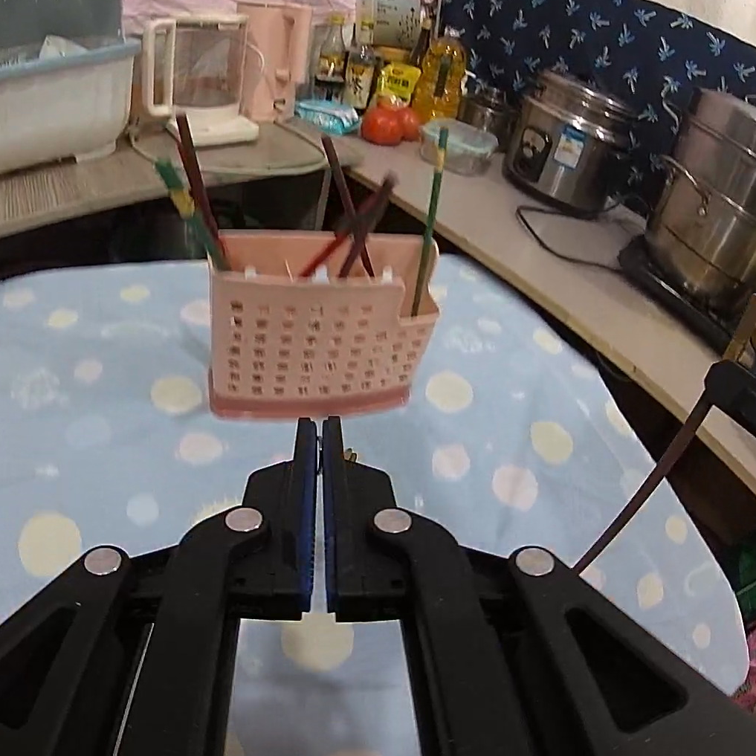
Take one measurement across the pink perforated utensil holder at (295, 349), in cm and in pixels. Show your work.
True span ≈ 18.0 cm
Opposite edges: (211, 324), (434, 326)
Apparent span = sqrt((434 - 211)^2 + (326 - 324)^2) = 223 px
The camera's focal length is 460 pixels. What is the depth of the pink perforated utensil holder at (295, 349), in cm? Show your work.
Distance from the camera = focal length * true span / apparent span = 460 * 18.0 / 223 = 37.1 cm
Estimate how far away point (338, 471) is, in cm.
9.6
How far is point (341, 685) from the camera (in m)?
0.22
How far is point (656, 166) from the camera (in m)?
0.83
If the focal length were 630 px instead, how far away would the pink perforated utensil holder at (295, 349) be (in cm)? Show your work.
Distance from the camera = focal length * true span / apparent span = 630 * 18.0 / 223 = 50.9 cm
